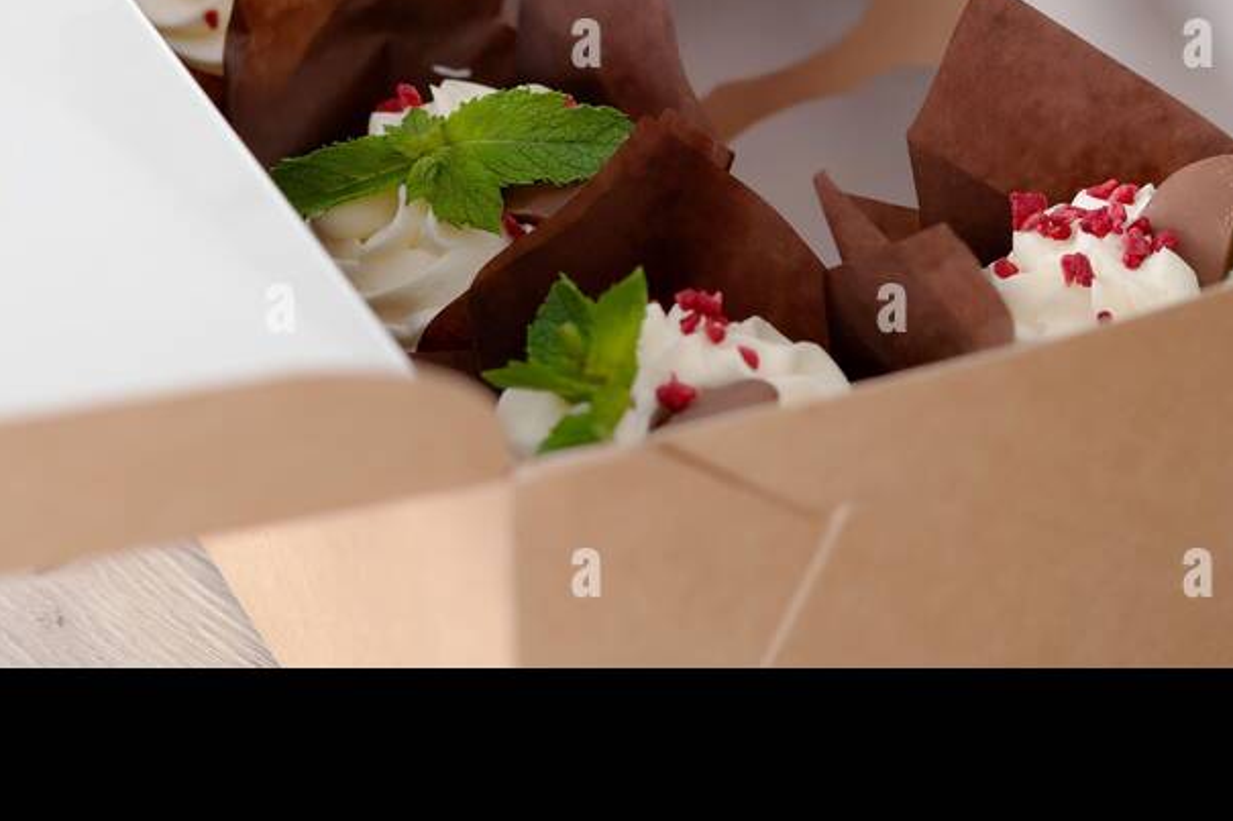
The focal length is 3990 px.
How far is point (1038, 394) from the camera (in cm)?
55.5
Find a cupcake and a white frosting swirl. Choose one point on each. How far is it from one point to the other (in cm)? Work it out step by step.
Cupcake: pixel (647, 365), depth ≈ 60.8 cm
White frosting swirl: pixel (683, 371), depth ≈ 60.8 cm
Gap in the image plane ≈ 0.6 cm
Depth gap = 60.8 − 60.8 = 0.0 cm
Distance = √(gap in the image plane² + depth gap²) = √(0.6² + 0.0²) = 0.6 cm
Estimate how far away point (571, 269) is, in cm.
62.6
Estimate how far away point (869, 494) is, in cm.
55.1
